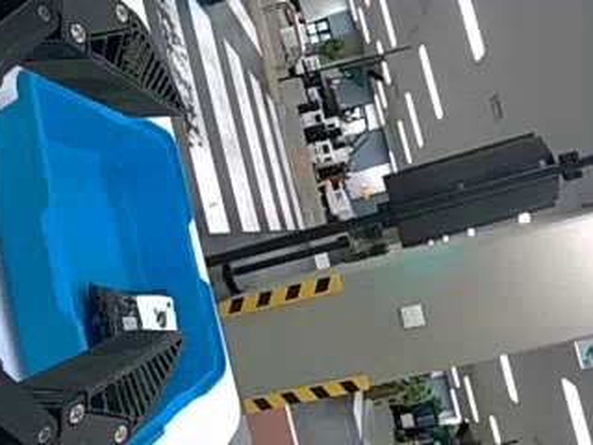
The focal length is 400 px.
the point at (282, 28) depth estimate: 7.87 metres
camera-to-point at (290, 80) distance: 7.27 metres
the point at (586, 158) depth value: 1.54 metres
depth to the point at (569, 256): 2.22 metres
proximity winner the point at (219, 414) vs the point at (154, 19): The point at (219, 414)
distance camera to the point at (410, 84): 7.39 metres
